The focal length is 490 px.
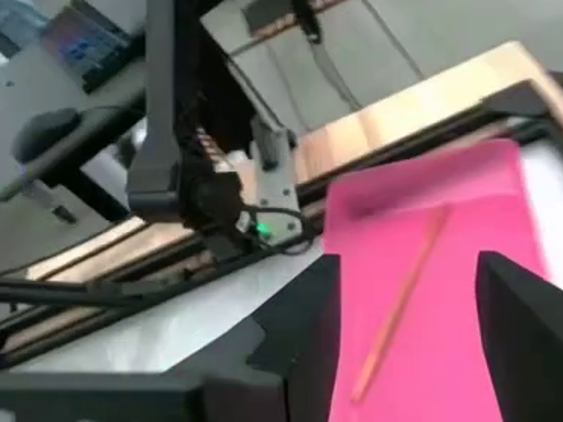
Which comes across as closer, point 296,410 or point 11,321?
point 296,410

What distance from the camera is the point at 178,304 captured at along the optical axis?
599 mm

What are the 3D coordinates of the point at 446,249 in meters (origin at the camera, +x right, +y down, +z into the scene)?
(0.161, 0.038, 0.464)

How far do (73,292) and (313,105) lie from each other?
1.629 meters

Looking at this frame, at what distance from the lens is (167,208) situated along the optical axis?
48.7cm

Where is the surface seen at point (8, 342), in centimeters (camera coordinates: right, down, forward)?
(-34.0, 16.5, 68.3)

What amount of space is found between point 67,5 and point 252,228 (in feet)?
2.910

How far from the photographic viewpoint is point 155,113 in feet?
1.635

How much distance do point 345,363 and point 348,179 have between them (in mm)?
176

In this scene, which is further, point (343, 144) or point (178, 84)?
point (343, 144)

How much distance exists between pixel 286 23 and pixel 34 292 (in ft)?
7.736

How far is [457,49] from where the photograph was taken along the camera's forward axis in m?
2.018

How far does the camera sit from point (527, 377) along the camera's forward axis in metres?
0.073

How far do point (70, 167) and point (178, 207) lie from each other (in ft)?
1.483

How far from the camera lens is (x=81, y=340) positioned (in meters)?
0.640

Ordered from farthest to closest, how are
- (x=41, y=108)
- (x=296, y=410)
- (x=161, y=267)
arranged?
(x=41, y=108) > (x=161, y=267) > (x=296, y=410)

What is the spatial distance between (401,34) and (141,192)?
6.832 ft

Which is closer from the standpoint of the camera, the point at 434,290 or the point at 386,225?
the point at 434,290

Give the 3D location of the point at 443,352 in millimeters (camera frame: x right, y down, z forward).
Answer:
(139, 121, 409)

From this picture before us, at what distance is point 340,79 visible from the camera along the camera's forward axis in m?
2.161

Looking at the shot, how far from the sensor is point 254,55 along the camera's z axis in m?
2.579

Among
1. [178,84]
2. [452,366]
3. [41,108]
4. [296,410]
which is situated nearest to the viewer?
[296,410]

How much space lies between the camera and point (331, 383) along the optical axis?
9.2cm
